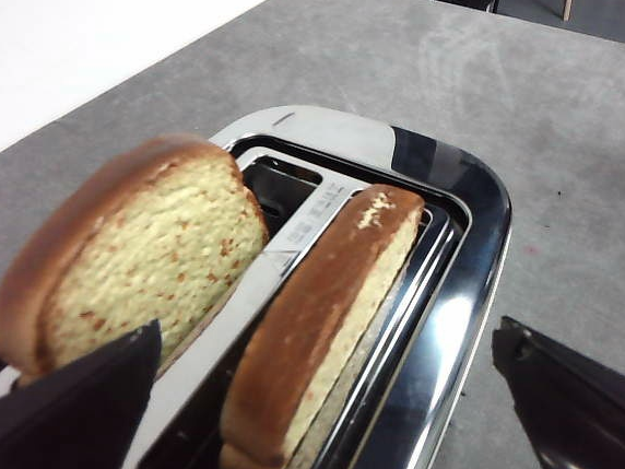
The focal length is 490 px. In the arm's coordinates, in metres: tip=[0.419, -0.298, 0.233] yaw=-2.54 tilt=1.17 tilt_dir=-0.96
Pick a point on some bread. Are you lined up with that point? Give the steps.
Bread: at (298, 349)
Going straight down, the gripper lands at: (329, 335)
Gap right in the picture ~ -0.006 m
Gap up in the picture ~ -0.008 m
Picture right, in the arm's axes = (cos(yaw), sin(yaw)) = (cos(-2.54), sin(-2.54)) = (-0.824, -0.566)
Picture up, in the arm's axes = (-sin(yaw), cos(yaw)) = (0.566, -0.824)
Move = gap right * picture right + gap up * picture up = -0.006 * (-0.824, -0.566) + (-0.008) * (0.566, -0.824) = (0.000, 0.010) m
Goal = tip + move = (0.419, -0.298) + (0.000, 0.010) = (0.419, -0.288) m
Distance to move = sqrt(0.000**2 + 0.010**2) = 0.010 m
Lined up (within 0.02 m)? 0.010 < 0.02, so yes
